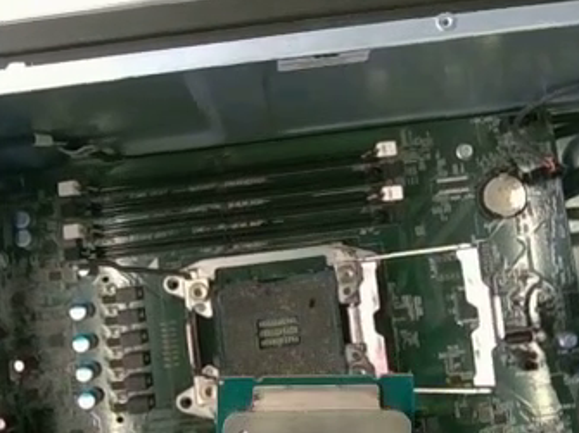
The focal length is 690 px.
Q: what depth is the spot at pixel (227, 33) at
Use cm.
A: 18.2 centimetres.
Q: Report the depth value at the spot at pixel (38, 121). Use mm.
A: 261 millimetres.
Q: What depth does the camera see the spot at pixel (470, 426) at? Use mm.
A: 320 millimetres.
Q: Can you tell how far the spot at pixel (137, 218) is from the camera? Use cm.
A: 32.6 centimetres.
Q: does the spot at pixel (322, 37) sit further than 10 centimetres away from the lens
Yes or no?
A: Yes.
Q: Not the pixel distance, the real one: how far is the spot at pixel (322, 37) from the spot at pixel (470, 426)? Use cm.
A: 21.4 centimetres.
